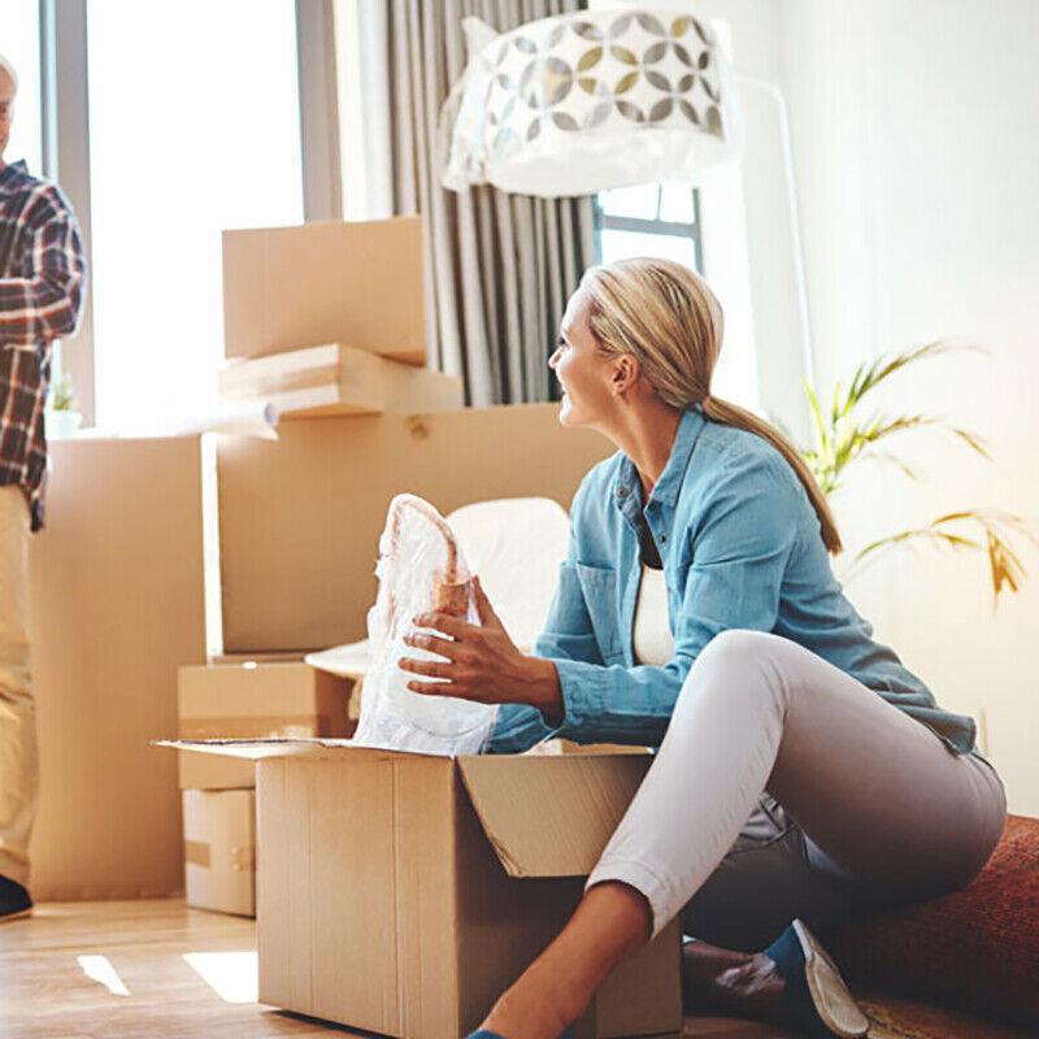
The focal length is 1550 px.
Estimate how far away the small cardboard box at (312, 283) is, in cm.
283.6
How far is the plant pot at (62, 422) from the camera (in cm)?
297.9
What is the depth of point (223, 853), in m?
2.477
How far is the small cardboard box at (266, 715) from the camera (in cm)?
251.4
